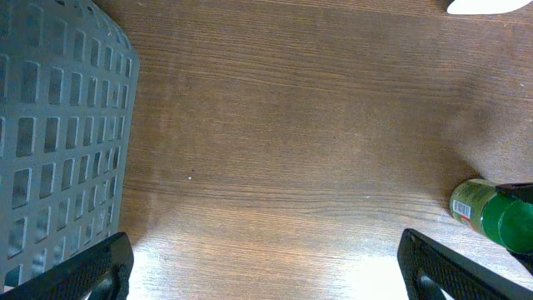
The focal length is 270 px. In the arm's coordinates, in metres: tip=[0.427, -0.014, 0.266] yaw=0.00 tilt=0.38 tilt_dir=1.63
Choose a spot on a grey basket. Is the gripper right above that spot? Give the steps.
Grey basket: at (69, 57)
Spot straight below the gripper: (272, 159)
Offset right in the picture ~ -0.161 m
Offset up in the picture ~ 0.097 m
Picture right, in the arm's axes = (cos(yaw), sin(yaw)) = (cos(0.00), sin(0.00)) = (1.000, 0.000)
Picture up, in the arm's axes = (-sin(yaw), cos(yaw)) = (0.000, 1.000)
Move = offset right * picture right + offset up * picture up = -0.161 * (1.000, 0.000) + 0.097 * (0.000, 1.000) = (-0.161, 0.097) m
Target = tip + move = (0.427, -0.014) + (-0.161, 0.097) = (0.266, 0.083) m
Distance to move = sqrt((-0.161)**2 + 0.097**2) = 0.188 m
Lined up (within 0.02 m)? 0.188 >= 0.02, so no
